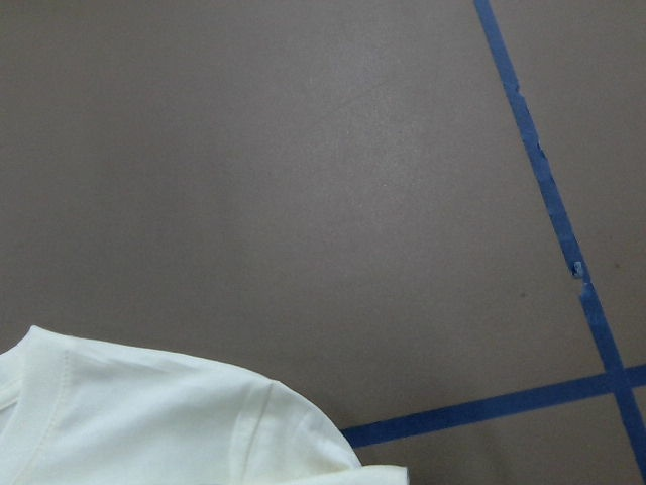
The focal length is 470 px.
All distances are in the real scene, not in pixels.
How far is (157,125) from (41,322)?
0.435 feet

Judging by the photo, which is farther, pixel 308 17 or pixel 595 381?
pixel 308 17

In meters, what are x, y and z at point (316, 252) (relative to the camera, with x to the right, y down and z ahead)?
(-0.004, 0.006, 0.264)

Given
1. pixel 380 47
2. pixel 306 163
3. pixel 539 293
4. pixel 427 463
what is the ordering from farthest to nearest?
1. pixel 380 47
2. pixel 306 163
3. pixel 539 293
4. pixel 427 463

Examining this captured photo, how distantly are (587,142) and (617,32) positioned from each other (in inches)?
3.38

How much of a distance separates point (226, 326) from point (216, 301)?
0.60 inches

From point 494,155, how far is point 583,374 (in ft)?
0.426

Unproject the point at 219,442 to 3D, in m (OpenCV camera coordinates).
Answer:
(-0.053, 0.102, 0.236)

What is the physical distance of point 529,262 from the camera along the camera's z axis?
0.258 metres

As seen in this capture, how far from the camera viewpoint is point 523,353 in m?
0.244

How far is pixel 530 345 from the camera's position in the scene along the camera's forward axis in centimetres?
24.5

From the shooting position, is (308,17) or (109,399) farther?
(308,17)

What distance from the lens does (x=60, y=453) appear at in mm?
236

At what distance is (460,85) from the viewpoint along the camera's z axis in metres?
0.293

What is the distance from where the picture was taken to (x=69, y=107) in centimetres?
29.7

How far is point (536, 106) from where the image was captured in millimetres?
286

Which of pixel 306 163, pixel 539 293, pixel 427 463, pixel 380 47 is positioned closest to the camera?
pixel 427 463

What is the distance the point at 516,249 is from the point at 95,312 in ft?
0.776

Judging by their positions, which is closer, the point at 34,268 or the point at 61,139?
the point at 34,268

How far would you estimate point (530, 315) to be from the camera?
0.819 ft

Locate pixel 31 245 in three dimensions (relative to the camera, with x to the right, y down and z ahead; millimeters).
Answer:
(-170, 2, 271)

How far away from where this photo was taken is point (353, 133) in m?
0.285

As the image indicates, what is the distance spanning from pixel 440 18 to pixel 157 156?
0.667 feet
